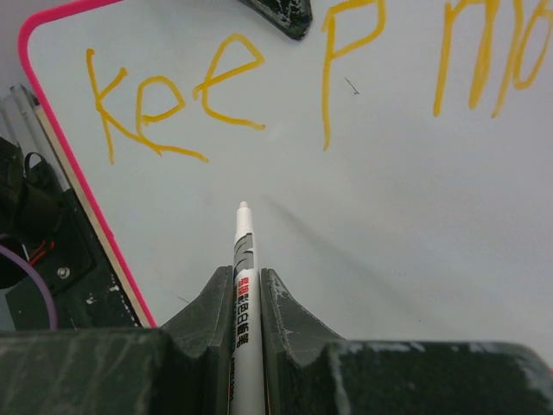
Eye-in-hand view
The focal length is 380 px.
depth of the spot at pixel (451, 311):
275 mm
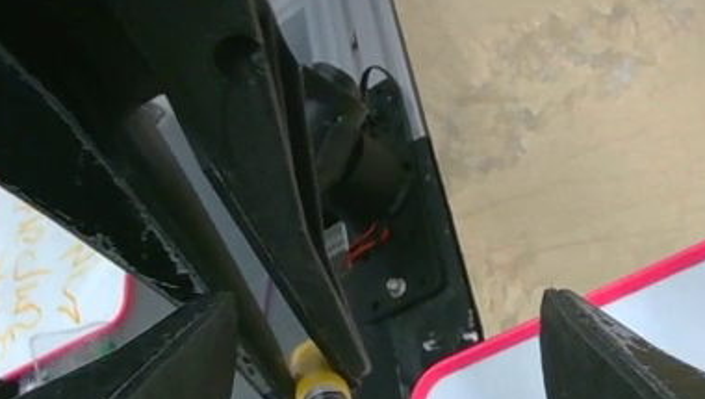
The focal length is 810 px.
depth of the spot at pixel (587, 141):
529 mm
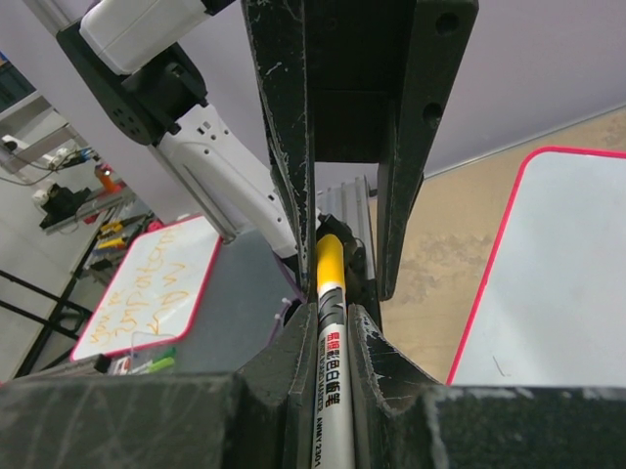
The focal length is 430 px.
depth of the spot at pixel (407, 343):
530 mm
